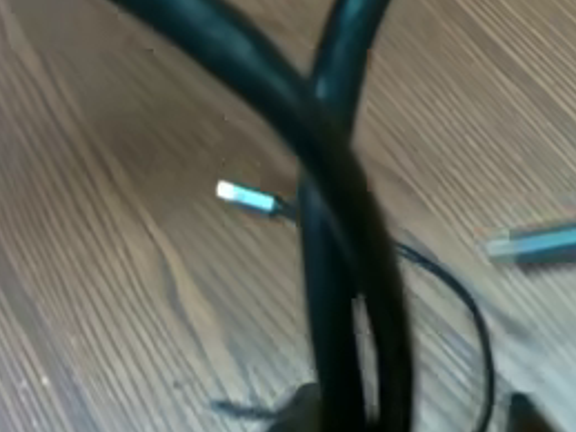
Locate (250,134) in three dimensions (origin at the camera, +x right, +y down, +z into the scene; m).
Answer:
(-0.019, -0.045, 0.411)

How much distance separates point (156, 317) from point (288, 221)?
8.1cm

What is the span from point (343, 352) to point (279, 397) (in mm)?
298

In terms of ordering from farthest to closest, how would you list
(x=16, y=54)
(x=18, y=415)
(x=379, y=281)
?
(x=16, y=54) → (x=18, y=415) → (x=379, y=281)

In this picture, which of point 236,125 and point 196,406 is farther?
point 236,125

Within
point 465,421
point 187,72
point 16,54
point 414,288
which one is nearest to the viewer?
point 465,421

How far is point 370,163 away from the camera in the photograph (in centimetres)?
39.1

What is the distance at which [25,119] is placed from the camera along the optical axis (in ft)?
1.459

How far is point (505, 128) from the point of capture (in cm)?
38.0

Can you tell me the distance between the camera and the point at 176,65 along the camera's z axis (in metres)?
0.435

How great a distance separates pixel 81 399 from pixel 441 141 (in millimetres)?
222

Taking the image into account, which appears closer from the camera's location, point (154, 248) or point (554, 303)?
point (554, 303)

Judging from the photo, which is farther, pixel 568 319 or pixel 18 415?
pixel 18 415

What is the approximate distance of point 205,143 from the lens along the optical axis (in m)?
0.415

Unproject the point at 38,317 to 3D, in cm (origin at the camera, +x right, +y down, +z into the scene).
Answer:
(-12.3, 5.0, 40.4)

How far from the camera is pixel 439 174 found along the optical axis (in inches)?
14.97

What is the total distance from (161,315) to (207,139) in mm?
98

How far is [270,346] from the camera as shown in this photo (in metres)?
0.372

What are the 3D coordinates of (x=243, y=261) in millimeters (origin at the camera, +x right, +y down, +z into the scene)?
(-21, 23, 389)

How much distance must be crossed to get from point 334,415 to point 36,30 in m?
0.431

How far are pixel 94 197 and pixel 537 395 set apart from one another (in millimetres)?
255

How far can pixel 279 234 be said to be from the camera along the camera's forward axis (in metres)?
0.390

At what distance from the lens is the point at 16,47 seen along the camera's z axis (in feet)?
1.516
